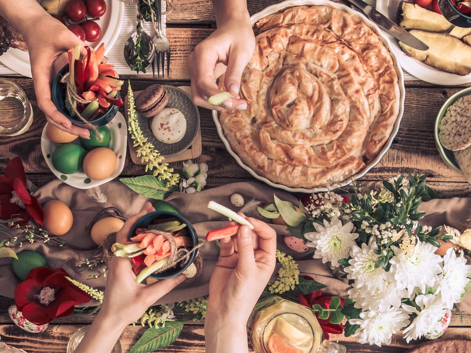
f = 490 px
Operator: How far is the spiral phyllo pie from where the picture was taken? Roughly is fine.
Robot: around 753 millimetres
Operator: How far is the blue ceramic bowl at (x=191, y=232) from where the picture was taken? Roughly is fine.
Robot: around 606 millimetres
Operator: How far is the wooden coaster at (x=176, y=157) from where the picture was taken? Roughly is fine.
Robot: around 796 millimetres
